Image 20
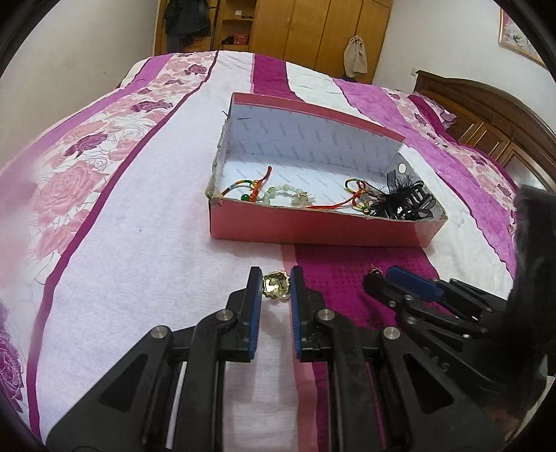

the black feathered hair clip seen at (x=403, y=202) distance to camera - 20.2 centimetres
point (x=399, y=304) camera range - 11.4 centimetres
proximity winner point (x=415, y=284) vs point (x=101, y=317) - Point (x=101, y=317)
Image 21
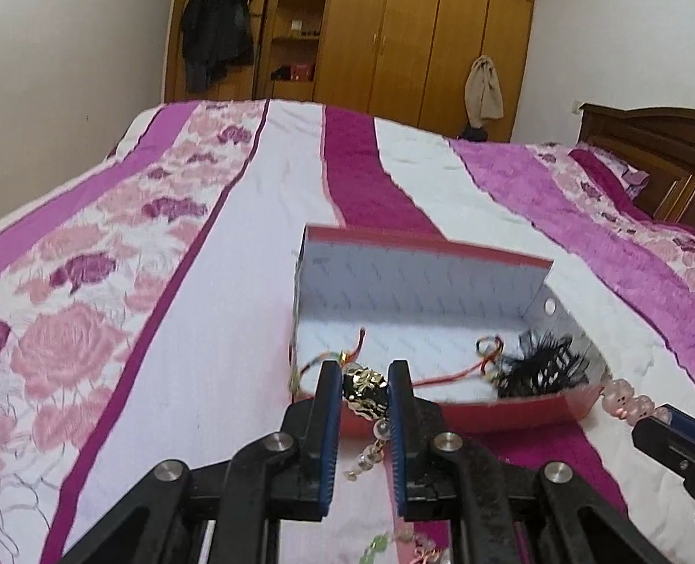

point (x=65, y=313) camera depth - 27.2 centimetres
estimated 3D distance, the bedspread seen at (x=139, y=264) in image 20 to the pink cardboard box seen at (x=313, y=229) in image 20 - 14.4 centimetres
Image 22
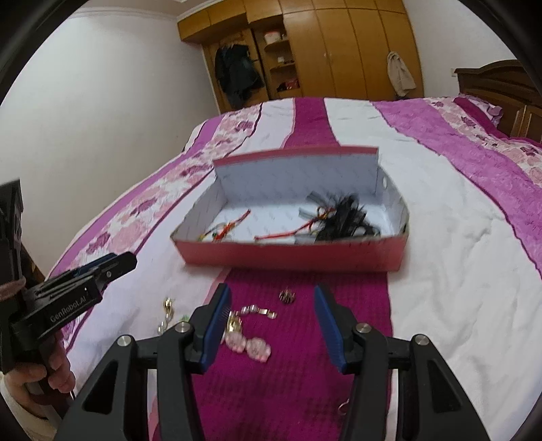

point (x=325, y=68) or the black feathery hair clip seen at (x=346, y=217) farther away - Point (x=325, y=68)
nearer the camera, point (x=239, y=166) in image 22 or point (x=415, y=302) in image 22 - Point (x=415, y=302) in image 22
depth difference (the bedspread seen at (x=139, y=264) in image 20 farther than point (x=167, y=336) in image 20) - 8.2 centimetres
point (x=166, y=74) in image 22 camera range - 167.8 centimetres
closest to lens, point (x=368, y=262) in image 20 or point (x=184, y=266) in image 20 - Point (x=184, y=266) in image 20
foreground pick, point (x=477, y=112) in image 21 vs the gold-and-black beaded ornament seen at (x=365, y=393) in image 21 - The gold-and-black beaded ornament seen at (x=365, y=393) in image 21
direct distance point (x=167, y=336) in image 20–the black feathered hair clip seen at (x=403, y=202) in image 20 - 23.7 centimetres
